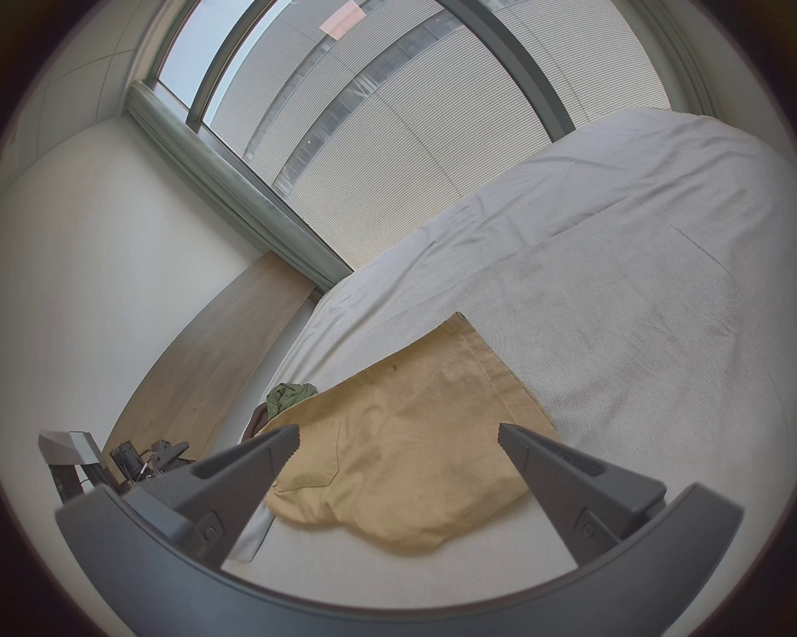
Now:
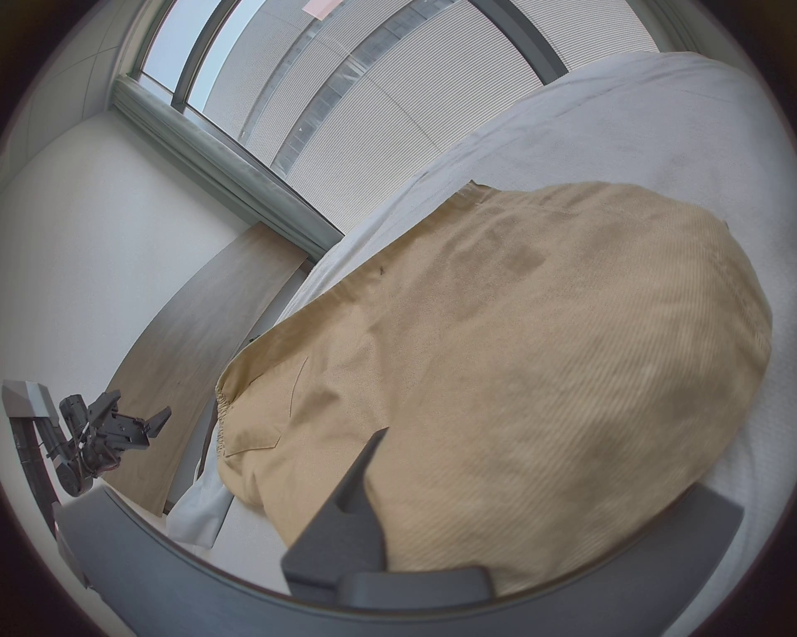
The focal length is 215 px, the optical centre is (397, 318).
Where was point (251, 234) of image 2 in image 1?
[262, 263]
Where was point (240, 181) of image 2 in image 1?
[253, 212]
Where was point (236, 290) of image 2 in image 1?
[249, 319]
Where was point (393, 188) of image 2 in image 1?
[400, 230]
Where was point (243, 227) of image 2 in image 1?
[255, 255]
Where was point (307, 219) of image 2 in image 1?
[317, 253]
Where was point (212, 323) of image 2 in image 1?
[226, 352]
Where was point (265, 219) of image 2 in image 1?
[276, 249]
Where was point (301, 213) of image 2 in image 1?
[311, 247]
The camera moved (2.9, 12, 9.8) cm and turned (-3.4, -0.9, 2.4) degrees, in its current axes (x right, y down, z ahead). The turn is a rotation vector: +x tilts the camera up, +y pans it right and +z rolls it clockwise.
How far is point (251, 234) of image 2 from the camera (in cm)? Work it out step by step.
In image 1: (262, 263)
Lens distortion: too large to triangulate
Depth by eye ≈ 105.8 cm
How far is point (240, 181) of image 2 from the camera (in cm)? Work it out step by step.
In image 1: (253, 212)
Lens distortion: too large to triangulate
Depth by eye ≈ 89.7 cm
